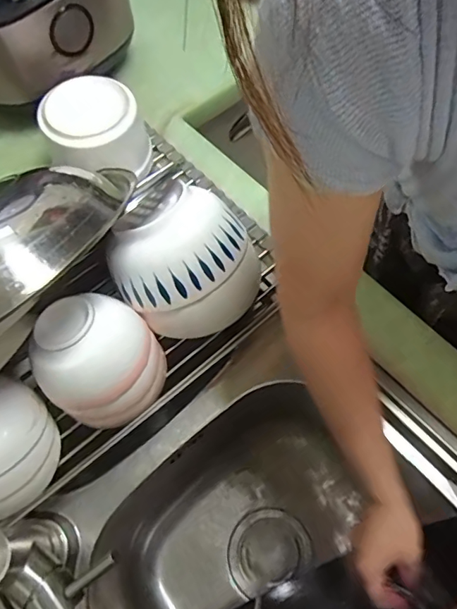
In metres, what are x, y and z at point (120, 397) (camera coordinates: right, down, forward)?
(-0.101, 0.088, 0.457)

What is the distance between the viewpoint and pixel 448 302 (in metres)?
0.577

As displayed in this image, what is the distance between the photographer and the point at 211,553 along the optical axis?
65.4 cm

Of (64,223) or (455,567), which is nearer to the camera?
(64,223)

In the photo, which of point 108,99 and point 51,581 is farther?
point 108,99

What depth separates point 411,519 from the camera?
0.454 m

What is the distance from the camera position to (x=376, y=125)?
0.744ft

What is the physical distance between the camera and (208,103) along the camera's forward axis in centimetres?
71.2

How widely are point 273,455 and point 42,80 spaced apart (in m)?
0.600

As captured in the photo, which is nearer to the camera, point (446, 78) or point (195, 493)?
point (446, 78)

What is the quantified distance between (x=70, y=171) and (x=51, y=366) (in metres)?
0.191

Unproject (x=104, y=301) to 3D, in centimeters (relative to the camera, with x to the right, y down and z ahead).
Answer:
(-11.7, -0.3, 45.6)

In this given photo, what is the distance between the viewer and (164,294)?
0.472 metres

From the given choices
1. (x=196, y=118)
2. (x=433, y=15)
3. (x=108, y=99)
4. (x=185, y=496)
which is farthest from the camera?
(x=196, y=118)

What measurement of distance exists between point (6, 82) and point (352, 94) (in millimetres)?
560

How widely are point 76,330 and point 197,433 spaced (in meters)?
0.179

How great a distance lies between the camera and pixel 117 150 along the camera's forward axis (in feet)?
1.875

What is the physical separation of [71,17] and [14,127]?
0.588 ft

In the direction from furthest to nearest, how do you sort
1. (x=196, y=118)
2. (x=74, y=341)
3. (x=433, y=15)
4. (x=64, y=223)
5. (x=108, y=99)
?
(x=196, y=118) > (x=108, y=99) > (x=74, y=341) > (x=64, y=223) > (x=433, y=15)

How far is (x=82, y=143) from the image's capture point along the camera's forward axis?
53.9 centimetres

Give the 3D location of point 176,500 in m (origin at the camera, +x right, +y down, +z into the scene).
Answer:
(-0.068, 0.257, 0.641)

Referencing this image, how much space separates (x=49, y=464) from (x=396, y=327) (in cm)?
38.8

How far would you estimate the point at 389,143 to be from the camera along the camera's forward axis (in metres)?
0.237
